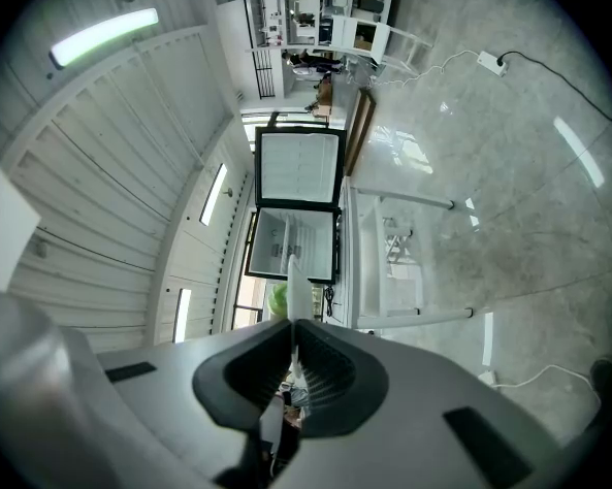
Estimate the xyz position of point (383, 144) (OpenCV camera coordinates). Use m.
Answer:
(1.119, -1.428, 1.908)

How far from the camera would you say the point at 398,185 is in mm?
1569

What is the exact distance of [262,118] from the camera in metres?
3.41

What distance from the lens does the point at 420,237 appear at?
1198mm

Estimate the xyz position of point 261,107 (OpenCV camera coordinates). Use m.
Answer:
(-1.117, -3.590, 3.226)

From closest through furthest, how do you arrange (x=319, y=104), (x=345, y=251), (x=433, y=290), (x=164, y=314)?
(x=345, y=251) < (x=433, y=290) < (x=164, y=314) < (x=319, y=104)

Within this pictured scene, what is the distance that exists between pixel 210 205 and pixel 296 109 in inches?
134.82

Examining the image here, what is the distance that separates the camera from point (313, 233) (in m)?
1.07

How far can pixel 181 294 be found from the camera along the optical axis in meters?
1.69

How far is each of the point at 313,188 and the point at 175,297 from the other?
2660 mm

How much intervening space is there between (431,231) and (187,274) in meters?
3.33

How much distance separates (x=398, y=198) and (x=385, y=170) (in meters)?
1.37

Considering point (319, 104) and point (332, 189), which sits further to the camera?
point (319, 104)

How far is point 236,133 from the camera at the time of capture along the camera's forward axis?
297.6 centimetres

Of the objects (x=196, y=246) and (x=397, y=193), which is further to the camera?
(x=196, y=246)

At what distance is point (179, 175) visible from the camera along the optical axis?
1.84 metres

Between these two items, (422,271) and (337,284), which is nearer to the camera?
(337,284)

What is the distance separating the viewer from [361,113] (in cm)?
236.5

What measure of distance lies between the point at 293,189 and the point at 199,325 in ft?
10.96

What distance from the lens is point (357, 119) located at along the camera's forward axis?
2.50 meters

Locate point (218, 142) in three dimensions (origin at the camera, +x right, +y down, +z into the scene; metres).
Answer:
(-1.609, -1.907, 2.361)

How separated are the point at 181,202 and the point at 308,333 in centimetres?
268.5

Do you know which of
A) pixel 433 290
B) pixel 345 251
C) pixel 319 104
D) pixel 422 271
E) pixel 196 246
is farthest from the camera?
pixel 319 104
